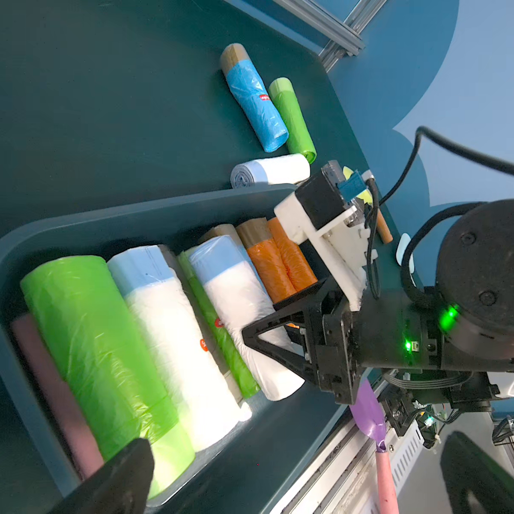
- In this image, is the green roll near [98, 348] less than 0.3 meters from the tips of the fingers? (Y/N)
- Y
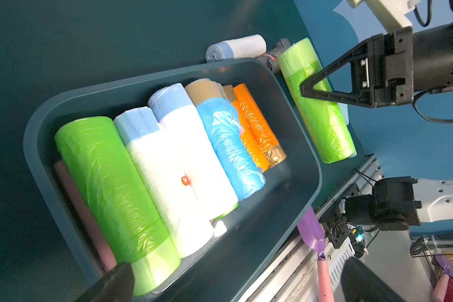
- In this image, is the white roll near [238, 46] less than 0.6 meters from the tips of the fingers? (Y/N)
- Y
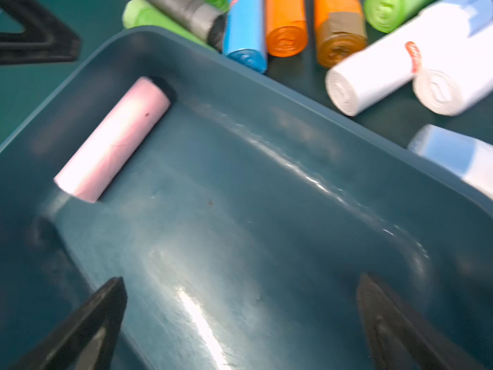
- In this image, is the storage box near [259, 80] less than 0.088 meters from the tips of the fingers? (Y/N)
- N
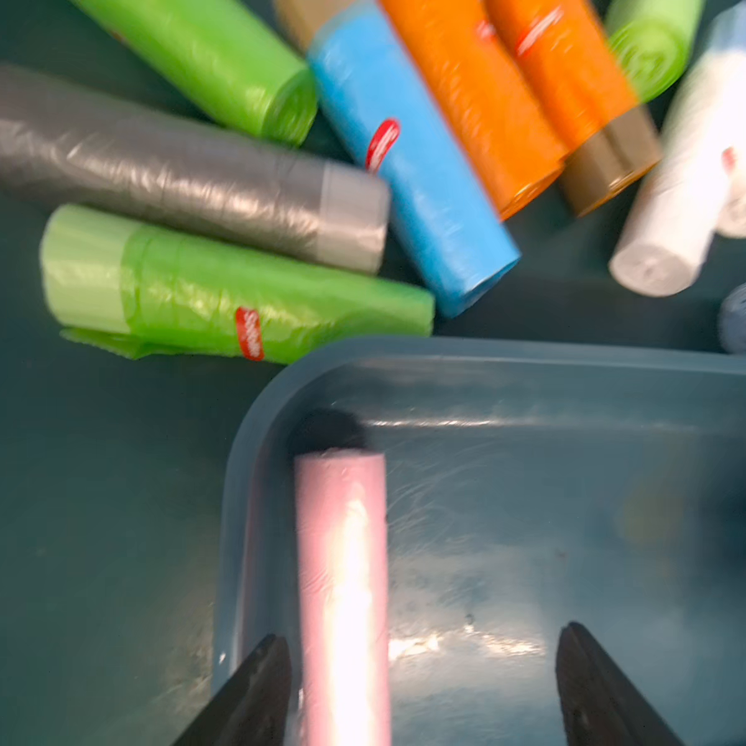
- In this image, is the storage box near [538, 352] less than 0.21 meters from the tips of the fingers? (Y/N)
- Y
